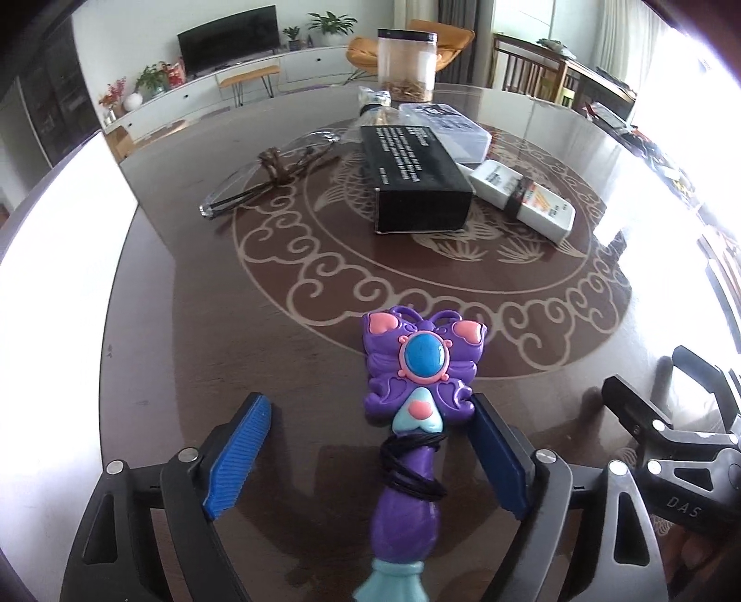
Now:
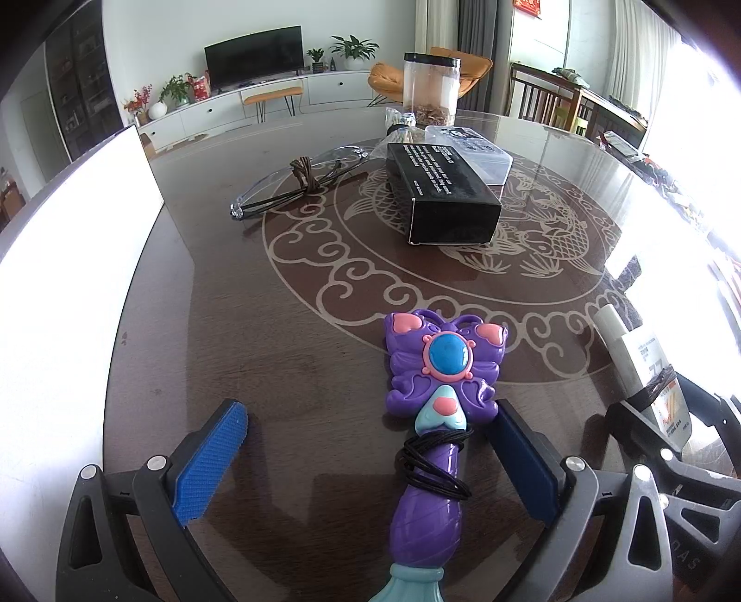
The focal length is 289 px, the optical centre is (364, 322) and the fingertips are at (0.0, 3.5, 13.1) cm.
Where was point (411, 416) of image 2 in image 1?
[389, 417]
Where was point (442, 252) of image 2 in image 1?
[414, 240]
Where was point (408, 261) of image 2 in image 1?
[379, 253]
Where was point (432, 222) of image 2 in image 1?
[400, 211]
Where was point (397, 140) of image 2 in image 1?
[369, 122]
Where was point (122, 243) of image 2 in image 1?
[100, 251]
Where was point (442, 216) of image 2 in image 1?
[409, 205]
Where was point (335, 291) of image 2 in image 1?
[305, 290]
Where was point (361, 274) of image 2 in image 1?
[331, 270]
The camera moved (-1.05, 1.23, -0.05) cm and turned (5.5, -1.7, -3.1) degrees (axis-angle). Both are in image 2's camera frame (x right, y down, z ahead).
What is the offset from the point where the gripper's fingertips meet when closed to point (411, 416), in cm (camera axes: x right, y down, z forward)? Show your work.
In image 1: (389, 417)
Lens distortion: small
With the camera's turn undone = (389, 417) rotated by (-5.5, 1.7, 3.1) degrees = (393, 451)
Shift in y = 451 - 416 = 35 px
Pixels from centre = 451 - 322 = 129 px
Depth = (focal length * move down - pixels from centre * move ahead) / shift = (289 * 1.23 - 129 * (-0.05)) / 35 = (355.47 - (-6.45)) / 35 = 361.92 / 35 = 10.3 cm
Right of the camera ~ 1.8 cm
Down from the camera ~ 3.5 cm
Offset = (right, down, depth) - fingertips = (1.8, 3.5, 10.3) - (0.0, 3.5, 13.1) = (1.8, 0.0, -2.8) cm
Between the fingers? maybe
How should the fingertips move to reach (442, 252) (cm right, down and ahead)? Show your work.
In image 1: (414, 240)
Lens distortion: small
With the camera's turn undone = (414, 240) rotated by (-5.5, 1.7, 3.1) degrees = (425, 272)
Shift in y = 272 - 252 = 20 px
Pixels from centre = 272 - 322 = -50 px
Depth = (focal length * move down - pixels from centre * move ahead) / shift = (289 * 1.23 - (-50) * (-0.05)) / 20 = (355.47 - 2.5) / 20 = 352.97 / 20 = 17.6 cm
Right of the camera ~ 5.0 cm
Down from the camera ~ -4.5 cm
Offset = (right, down, depth) - fingertips = (5.0, -4.5, 17.6) - (0.0, 3.5, 13.1) = (5.0, -8.0, 4.5) cm
Between the fingers? no
